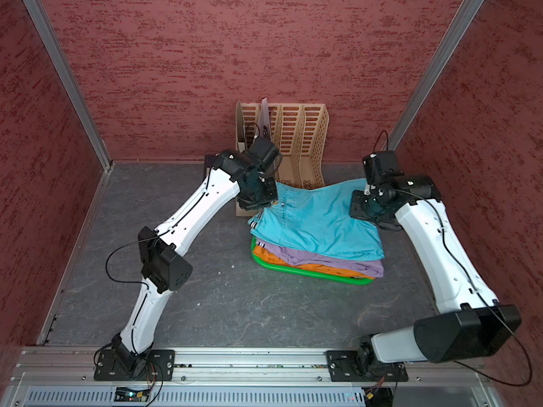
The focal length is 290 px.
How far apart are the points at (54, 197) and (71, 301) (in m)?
0.320
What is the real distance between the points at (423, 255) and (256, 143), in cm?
38.1
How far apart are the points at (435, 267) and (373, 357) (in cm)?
32.7
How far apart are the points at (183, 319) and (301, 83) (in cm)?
84.6
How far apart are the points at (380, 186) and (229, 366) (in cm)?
60.5
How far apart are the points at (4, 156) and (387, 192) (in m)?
0.877
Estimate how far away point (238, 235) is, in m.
1.017
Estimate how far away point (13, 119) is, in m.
0.733
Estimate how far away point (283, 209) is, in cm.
81.7
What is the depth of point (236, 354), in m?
0.791
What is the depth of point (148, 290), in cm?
58.8
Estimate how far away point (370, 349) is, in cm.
66.7
